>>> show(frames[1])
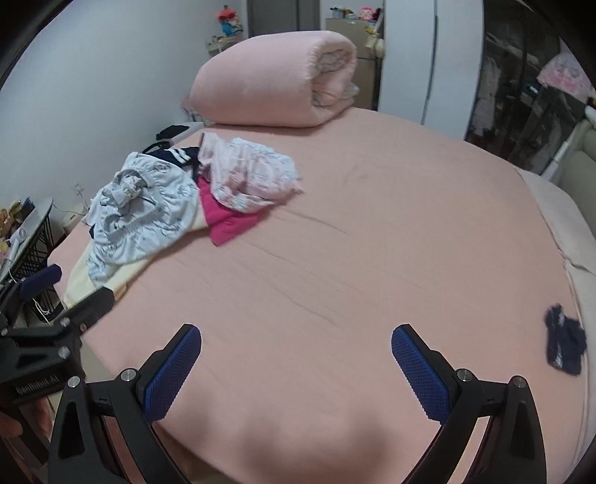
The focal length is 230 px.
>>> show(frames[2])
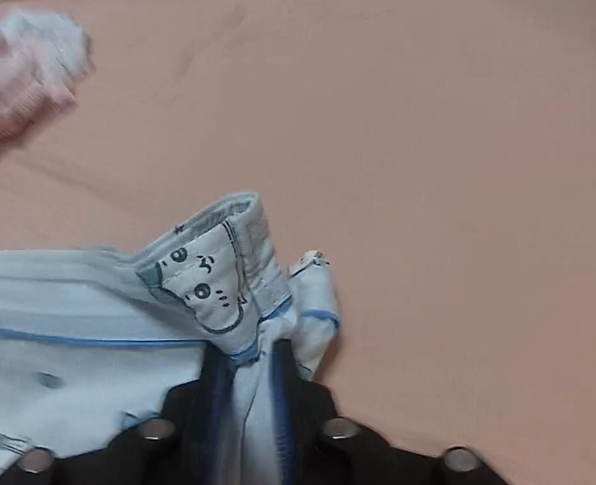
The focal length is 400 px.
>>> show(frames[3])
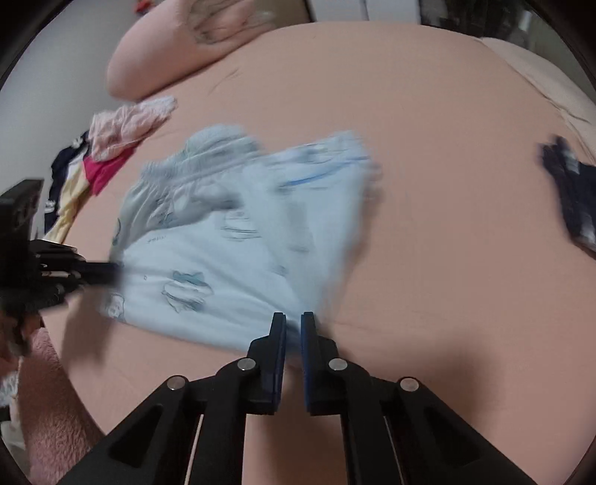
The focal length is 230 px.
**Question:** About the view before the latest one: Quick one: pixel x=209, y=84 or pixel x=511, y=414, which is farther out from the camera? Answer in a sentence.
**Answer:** From the camera's viewpoint, the farther of pixel x=511, y=414 and pixel x=209, y=84 is pixel x=209, y=84.

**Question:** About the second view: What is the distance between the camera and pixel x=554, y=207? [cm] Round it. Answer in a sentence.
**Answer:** The z-distance from the camera to pixel x=554, y=207 is 25 cm.

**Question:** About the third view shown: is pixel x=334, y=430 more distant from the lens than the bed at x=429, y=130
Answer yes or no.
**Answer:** No

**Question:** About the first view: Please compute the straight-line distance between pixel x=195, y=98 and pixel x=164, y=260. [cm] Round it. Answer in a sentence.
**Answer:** The Euclidean distance from pixel x=195, y=98 to pixel x=164, y=260 measures 80 cm.

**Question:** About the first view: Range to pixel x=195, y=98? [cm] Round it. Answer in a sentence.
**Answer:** The camera sees pixel x=195, y=98 at a depth of 75 cm.

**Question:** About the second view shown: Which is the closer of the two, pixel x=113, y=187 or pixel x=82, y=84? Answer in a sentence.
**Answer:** Weighing pixel x=113, y=187 against pixel x=82, y=84 for camera distance, the nearer is pixel x=113, y=187.

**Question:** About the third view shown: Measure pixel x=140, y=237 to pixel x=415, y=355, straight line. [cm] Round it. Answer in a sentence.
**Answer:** A string stretched from pixel x=140, y=237 to pixel x=415, y=355 would measure 23 cm.

